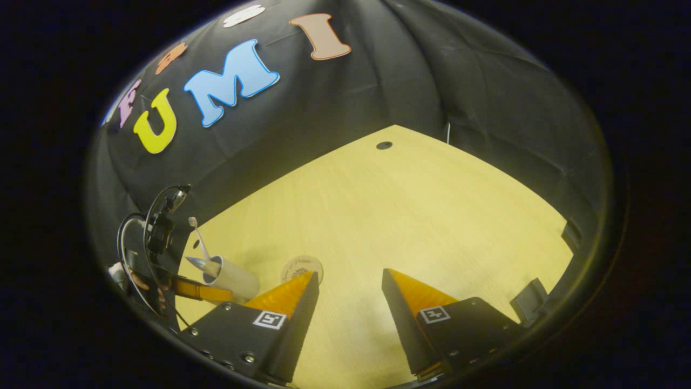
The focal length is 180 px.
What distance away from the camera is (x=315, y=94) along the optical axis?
19.53 inches

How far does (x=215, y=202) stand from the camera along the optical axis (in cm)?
64.9

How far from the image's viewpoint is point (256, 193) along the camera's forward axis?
634mm

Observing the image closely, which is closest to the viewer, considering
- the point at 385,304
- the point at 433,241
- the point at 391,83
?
the point at 385,304

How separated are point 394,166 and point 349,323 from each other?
1.310 feet

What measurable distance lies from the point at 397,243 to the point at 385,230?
38mm

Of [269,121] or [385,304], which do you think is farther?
[269,121]

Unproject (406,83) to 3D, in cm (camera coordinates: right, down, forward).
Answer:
(23.4, -50.8, 49.7)

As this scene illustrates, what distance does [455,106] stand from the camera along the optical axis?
45.0 cm

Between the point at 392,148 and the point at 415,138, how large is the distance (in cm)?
9.6

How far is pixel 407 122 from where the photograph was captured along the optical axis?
0.621 meters

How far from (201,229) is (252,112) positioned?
643mm

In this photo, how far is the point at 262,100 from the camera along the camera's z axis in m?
0.455

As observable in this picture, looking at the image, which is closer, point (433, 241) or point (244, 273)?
point (433, 241)

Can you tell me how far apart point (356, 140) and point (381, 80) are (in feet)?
0.997

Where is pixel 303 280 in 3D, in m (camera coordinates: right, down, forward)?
(-0.035, 0.075, 0.123)

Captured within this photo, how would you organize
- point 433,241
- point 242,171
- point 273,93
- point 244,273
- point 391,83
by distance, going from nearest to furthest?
point 433,241 < point 244,273 < point 273,93 < point 391,83 < point 242,171

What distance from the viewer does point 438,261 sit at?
8.40 inches

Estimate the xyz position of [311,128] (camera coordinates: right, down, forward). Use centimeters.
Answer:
(-12.8, -29.4, 57.5)

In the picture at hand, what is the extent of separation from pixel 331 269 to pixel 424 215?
19.5 centimetres

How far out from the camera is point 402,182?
1.220ft

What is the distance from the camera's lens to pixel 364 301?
0.694 ft

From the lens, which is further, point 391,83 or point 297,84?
point 391,83
